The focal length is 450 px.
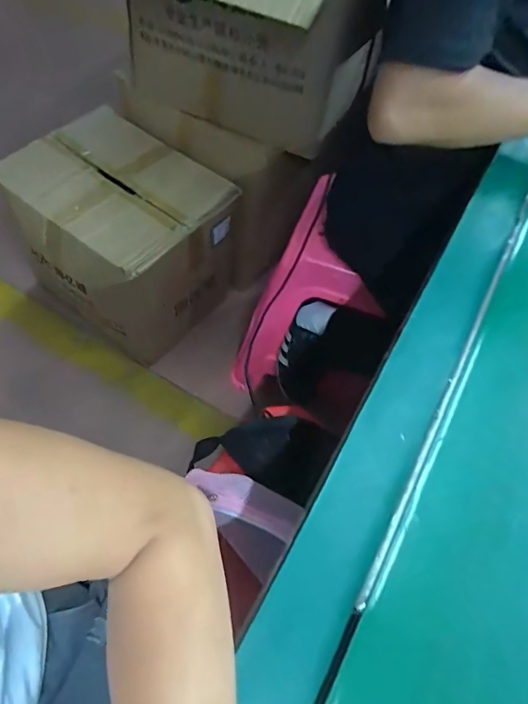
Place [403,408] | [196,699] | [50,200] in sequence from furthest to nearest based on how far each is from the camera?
[50,200] > [403,408] > [196,699]

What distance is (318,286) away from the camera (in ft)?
3.116

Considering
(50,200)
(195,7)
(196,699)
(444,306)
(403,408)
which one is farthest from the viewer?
(50,200)

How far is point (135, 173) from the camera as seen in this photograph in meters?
1.082

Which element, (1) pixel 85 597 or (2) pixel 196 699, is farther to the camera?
(1) pixel 85 597

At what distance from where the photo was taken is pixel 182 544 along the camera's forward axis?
0.247 meters

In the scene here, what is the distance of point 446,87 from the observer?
0.532 metres

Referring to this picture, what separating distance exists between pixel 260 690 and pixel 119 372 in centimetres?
111.9

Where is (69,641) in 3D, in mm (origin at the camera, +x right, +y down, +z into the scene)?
(-187, 275, 393)

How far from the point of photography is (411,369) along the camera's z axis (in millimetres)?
425

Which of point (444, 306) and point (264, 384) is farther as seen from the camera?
point (264, 384)

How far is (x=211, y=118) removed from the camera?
1085mm

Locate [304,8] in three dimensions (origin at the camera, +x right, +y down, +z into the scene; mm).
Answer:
(51, -528, 723)

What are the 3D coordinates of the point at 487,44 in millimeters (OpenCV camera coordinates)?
(220, -316, 517)

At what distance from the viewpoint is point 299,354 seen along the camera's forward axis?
1036 mm

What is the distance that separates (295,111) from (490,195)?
563 millimetres

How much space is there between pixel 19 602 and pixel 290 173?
1.030 m

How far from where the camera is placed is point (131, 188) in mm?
1082

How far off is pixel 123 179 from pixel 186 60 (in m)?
0.292

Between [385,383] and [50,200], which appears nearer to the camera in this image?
[385,383]

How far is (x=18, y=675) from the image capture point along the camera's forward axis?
341mm

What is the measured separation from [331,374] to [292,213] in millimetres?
469

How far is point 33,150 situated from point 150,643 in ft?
3.873
